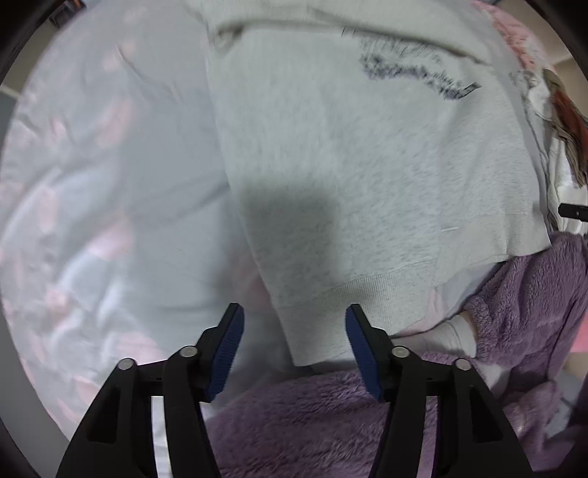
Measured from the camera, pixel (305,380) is 18 cm away.
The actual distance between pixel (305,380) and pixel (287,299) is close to 8 cm.
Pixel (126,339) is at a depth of 19 cm.
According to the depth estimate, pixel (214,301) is 19 cm from the camera.
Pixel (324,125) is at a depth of 18 cm.
